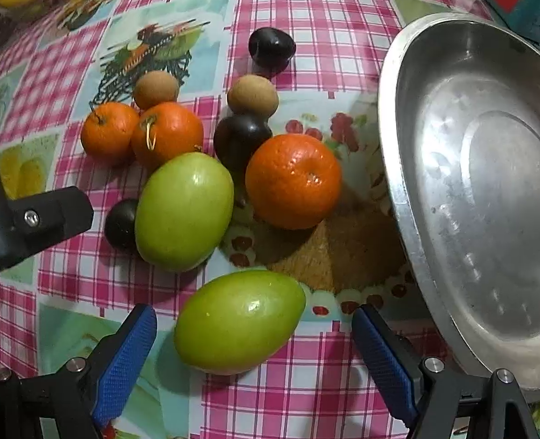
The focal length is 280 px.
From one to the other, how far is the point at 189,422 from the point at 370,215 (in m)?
0.14

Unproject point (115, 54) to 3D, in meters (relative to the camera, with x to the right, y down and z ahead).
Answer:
(-0.120, -0.134, 0.171)

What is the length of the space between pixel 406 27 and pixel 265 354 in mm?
173

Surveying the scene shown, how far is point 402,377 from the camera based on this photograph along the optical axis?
6.6 centimetres

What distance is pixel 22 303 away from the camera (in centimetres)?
13.3

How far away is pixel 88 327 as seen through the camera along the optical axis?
0.13 m

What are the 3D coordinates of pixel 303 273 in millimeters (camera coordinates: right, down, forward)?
(15, 25, 126)

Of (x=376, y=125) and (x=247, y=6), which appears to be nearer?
(x=376, y=125)

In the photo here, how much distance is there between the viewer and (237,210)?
0.14m

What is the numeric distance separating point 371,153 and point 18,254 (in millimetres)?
153

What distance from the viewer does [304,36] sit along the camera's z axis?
0.15 meters

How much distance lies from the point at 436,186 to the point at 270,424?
144 millimetres

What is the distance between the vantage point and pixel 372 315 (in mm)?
98

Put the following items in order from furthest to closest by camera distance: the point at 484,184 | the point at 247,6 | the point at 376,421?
the point at 247,6 > the point at 484,184 > the point at 376,421

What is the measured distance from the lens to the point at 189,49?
161mm

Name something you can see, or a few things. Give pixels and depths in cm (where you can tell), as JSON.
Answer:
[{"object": "bare metal pan", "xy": [500, 201]}, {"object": "checked tablecloth", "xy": [280, 420], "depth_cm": 10.8}, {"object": "green fruit", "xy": [238, 320], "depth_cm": 9.2}]

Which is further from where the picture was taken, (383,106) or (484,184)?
(484,184)

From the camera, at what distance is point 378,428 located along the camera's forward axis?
0.330 feet
